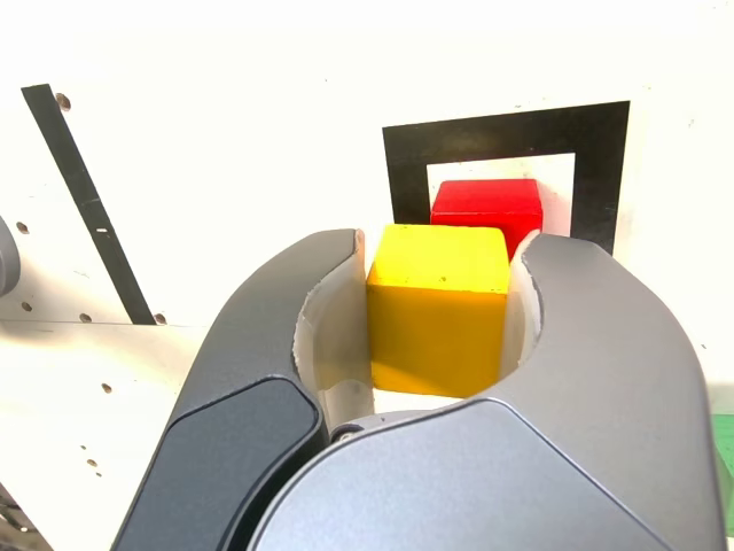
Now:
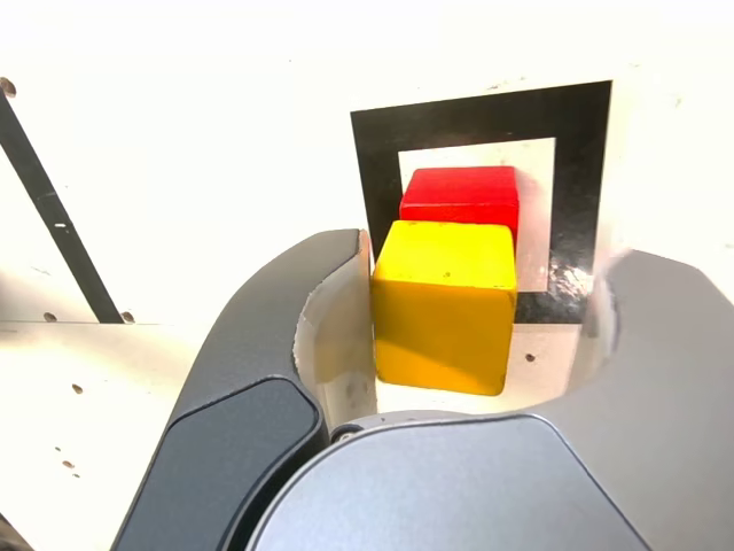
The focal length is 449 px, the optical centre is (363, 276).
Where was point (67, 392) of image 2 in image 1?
[95, 390]
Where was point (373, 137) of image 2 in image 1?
[402, 150]
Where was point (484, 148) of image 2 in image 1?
[507, 162]
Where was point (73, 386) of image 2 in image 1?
[103, 385]
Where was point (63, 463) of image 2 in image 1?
[88, 461]
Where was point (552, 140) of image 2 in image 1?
[572, 155]
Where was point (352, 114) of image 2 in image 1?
[384, 129]
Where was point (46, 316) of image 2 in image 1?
[82, 317]
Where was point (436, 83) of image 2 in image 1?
[463, 101]
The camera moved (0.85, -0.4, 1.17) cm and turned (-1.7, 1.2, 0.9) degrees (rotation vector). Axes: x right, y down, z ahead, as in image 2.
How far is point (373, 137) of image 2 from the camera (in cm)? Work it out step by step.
Same point in image 1: (402, 150)
Lens distortion: small
With the camera's turn undone = (402, 150) rotated by (1.7, -1.2, -0.9) degrees = (391, 135)
Parallax in x = 391 - 373 = 18 px
Pixels from centre = 391 - 363 = 28 px
Depth = (focal length * move right - pixels from centre * move ahead) / parallax = (449 * 0.85 - 28 * 1.17) / 18 = (381.65 - 32.76) / 18 = 348.89 / 18 = 19.4 cm
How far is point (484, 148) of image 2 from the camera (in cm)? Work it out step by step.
Same point in image 1: (507, 162)
Lens distortion: small
With the camera's turn undone = (507, 162) rotated by (1.7, -1.2, -0.9) degrees = (496, 146)
Parallax in x = 496 - 484 = 12 px
Pixels from centre = 496 - 363 = 133 px
Depth = (focal length * move right - pixels from centre * move ahead) / parallax = (449 * 0.85 - 133 * 1.17) / 12 = (381.65 - 155.61) / 12 = 226.04 / 12 = 18.8 cm
